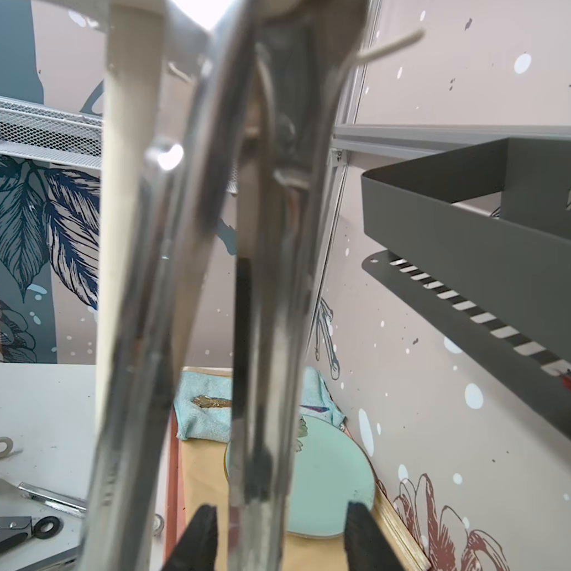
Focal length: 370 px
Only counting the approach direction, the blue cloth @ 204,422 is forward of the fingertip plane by 13.1 inches.
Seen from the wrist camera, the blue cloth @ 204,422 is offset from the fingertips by 4.1 inches to the left.
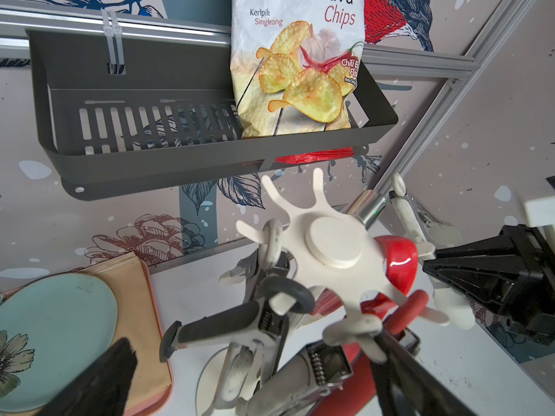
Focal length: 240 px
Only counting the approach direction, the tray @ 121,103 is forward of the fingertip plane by 8.8 inches.
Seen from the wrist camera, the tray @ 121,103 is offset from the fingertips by 5.4 inches to the left.
